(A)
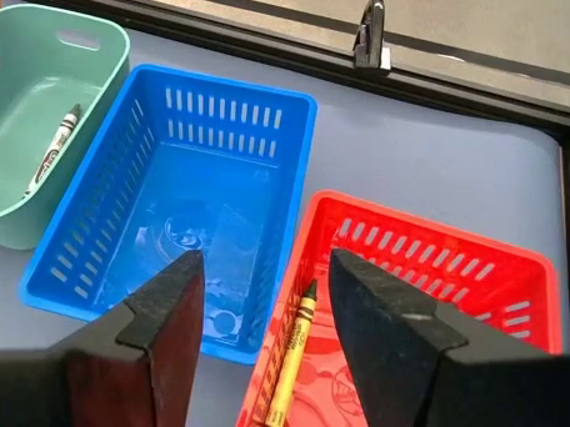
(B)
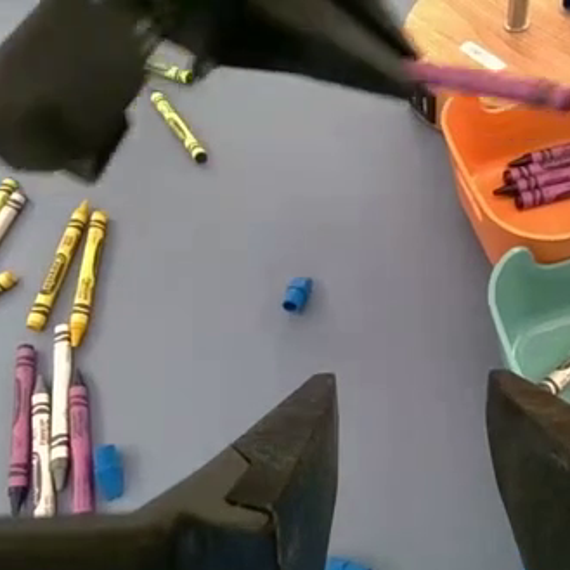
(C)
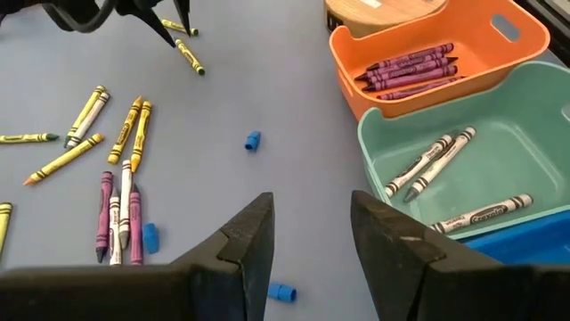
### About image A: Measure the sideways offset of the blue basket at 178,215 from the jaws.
4.5 centimeters left.

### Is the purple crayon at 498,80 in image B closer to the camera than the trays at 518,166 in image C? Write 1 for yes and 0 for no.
1

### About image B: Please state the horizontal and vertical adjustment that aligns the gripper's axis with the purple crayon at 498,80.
3.6 centimeters right, 6.1 centimeters up.

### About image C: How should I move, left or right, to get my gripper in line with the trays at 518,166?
Right.

